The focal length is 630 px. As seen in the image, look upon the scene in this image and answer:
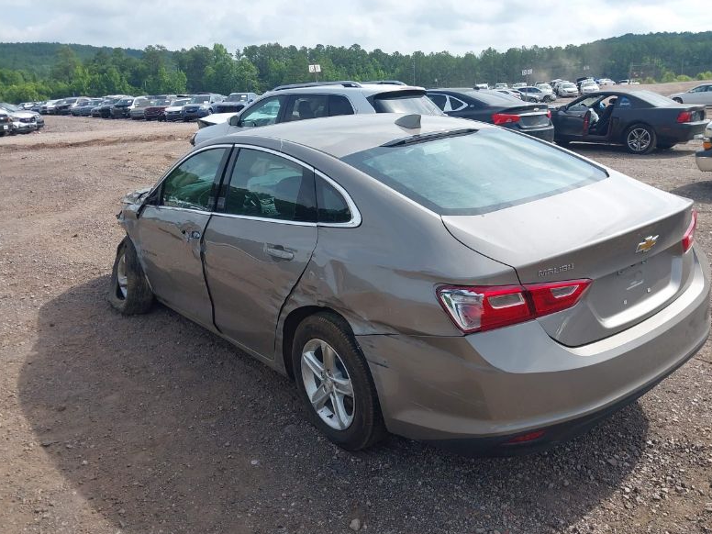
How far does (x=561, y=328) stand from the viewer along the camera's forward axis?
2.65m

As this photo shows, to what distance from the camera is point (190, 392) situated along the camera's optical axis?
4.19 metres

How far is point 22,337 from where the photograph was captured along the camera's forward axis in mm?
5208

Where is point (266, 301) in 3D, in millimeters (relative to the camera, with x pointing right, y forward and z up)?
(-512, 3618, -197)

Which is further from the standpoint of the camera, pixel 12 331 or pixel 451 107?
pixel 451 107

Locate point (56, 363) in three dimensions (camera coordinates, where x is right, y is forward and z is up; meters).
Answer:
(-2.22, 4.70, -0.72)

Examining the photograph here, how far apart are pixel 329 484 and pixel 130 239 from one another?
3.17 meters

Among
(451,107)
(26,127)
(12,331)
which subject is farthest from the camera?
(26,127)

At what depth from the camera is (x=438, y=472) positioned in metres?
3.20

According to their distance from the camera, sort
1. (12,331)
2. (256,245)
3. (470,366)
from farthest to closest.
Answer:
(12,331) > (256,245) > (470,366)

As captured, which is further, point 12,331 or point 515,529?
point 12,331

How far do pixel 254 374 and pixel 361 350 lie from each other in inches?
60.8

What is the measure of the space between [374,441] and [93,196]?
928 centimetres

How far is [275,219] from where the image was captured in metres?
3.61

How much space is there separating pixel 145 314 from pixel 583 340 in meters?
3.96

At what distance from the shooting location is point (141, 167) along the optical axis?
561 inches

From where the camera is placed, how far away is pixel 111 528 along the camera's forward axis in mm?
2952

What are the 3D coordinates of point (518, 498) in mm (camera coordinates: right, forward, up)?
(774, 2960, -1100)

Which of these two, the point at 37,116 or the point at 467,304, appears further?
the point at 37,116

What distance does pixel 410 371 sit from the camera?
280cm

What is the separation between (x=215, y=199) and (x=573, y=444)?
2644 mm

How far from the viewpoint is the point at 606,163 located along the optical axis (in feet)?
41.9

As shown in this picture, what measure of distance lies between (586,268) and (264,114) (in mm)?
8395
